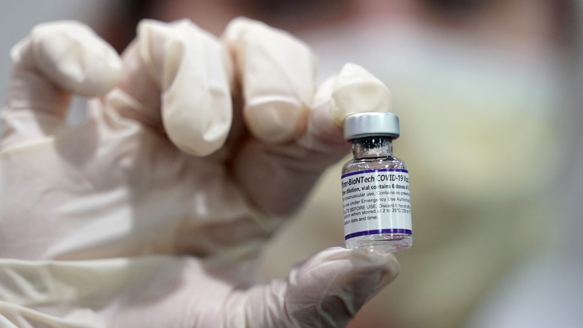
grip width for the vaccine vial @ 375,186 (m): 0.016
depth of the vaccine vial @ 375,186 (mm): 149
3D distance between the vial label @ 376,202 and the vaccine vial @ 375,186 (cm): 0.4
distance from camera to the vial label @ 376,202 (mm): 148
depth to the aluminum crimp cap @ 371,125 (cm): 15.4
